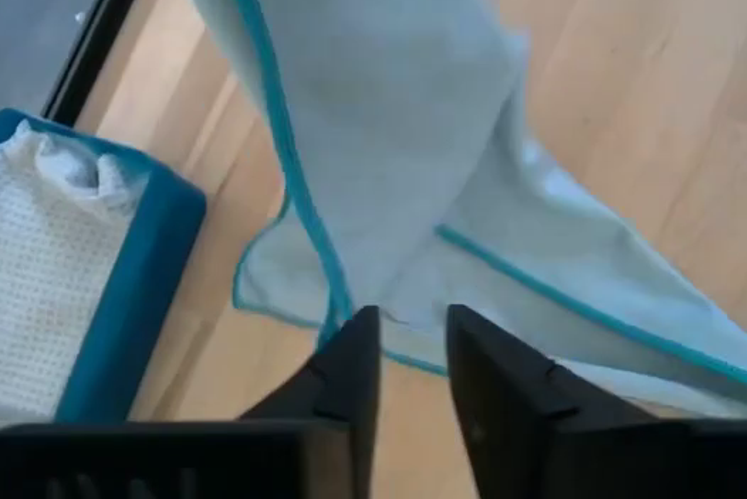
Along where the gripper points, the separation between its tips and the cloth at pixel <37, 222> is twenty-two centimetres.
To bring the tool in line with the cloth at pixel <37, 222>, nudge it left.
